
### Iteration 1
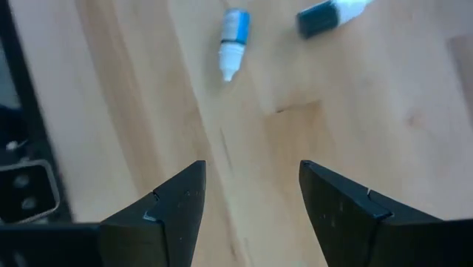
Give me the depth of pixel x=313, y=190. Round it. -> 0.09 metres
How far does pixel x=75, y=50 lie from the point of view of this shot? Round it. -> 0.20 metres
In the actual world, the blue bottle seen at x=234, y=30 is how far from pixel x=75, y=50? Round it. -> 0.14 metres

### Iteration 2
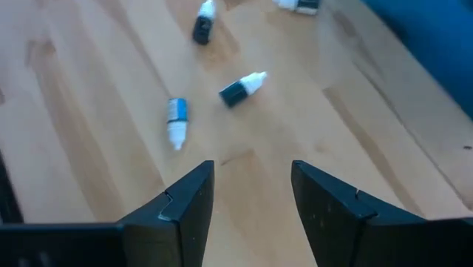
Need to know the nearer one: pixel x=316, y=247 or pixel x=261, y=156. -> pixel x=316, y=247
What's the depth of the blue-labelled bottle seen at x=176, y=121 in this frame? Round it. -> 0.22 metres
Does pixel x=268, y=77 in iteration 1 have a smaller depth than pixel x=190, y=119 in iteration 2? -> yep

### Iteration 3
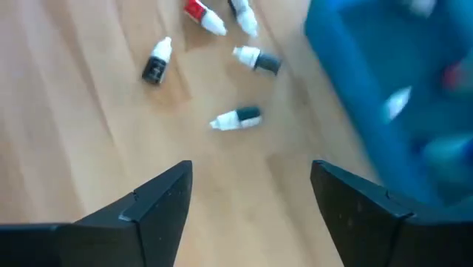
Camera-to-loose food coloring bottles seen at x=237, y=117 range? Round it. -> 0.23 metres
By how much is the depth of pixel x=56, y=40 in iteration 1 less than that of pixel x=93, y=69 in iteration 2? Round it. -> 0.05 metres
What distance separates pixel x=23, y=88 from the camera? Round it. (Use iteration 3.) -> 0.23 metres

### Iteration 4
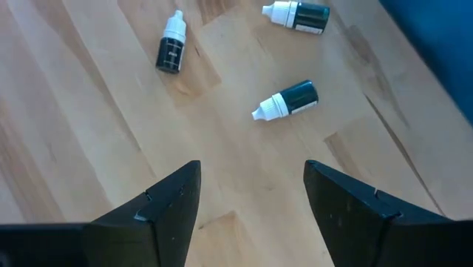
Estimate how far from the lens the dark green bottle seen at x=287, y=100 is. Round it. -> 0.17 metres
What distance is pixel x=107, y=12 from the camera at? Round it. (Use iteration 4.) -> 0.20 metres
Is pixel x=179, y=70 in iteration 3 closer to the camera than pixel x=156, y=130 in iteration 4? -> nope
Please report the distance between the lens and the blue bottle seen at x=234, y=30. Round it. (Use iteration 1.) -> 0.16 metres
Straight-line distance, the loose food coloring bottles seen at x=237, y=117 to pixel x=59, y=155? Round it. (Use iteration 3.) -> 0.17 metres
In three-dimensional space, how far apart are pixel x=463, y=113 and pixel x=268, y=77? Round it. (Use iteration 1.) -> 0.13 metres
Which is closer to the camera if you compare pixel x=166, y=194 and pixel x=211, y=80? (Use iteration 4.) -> pixel x=166, y=194
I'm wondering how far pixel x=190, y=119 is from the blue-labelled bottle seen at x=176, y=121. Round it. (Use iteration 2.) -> 0.02 metres
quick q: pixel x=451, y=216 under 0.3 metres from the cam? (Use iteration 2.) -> yep
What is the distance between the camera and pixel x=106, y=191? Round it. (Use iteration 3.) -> 0.22 metres
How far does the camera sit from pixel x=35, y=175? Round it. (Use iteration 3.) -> 0.22 metres
